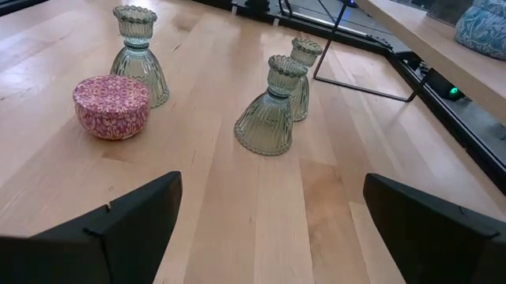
**Question:** Distance from the jaw tips to the pink holder at (111, 95) along the approach axis?
a. 120 cm b. 58 cm c. 28 cm d. 13 cm
**Answer:** d

**Question:** Does the robot need to move its hand up or down, as its camera sees things, to point at the pink holder at (111, 95)?
a. down b. up
**Answer:** b

**Question:** am i left of the pink holder at (111, 95)
a. No b. Yes
**Answer:** a

